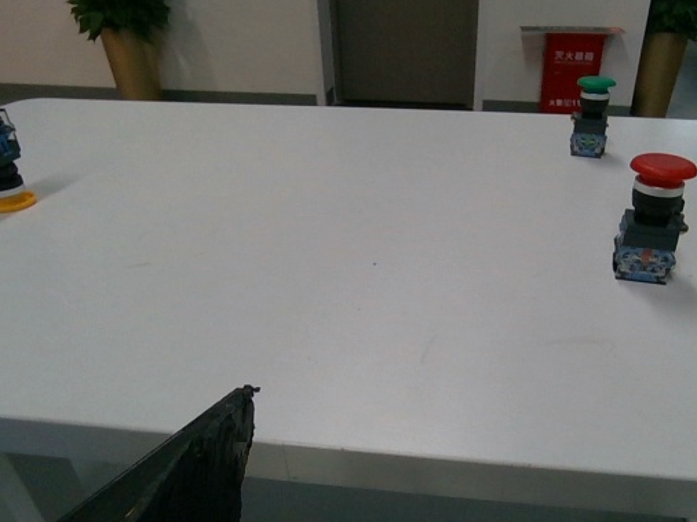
Q1. What's the distance from my viewpoint to the red button at pixel column 652, row 219? I need it in millimetres. Digits only.
A1. 326

Q2. By how much, and which way, is the red button at pixel column 652, row 219 off to the side of the gripper? I need it in millimetres. Digits only. Positive means right.
A2. +124

